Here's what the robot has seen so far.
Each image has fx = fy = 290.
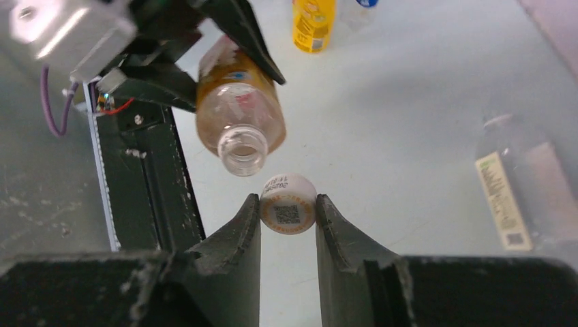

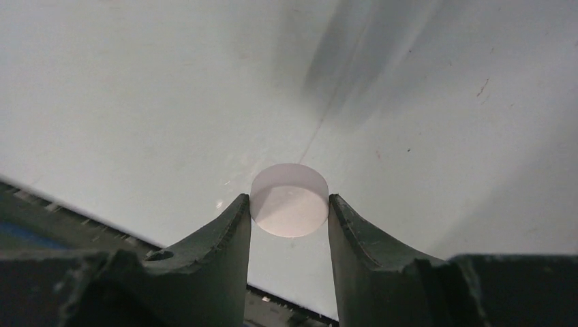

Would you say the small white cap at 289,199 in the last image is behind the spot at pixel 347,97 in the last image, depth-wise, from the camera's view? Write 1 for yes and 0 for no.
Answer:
0
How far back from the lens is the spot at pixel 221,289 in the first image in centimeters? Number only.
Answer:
5.7
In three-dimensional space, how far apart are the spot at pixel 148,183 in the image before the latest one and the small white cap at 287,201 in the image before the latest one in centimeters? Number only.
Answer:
38.9
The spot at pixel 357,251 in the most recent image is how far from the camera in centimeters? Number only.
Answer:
7.7
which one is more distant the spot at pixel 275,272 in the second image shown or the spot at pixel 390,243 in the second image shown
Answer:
spot at pixel 275,272 in the second image shown
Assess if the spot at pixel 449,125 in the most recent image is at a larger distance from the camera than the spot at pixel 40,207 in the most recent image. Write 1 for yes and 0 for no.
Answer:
0
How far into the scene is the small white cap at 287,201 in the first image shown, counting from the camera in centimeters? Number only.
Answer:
13.6
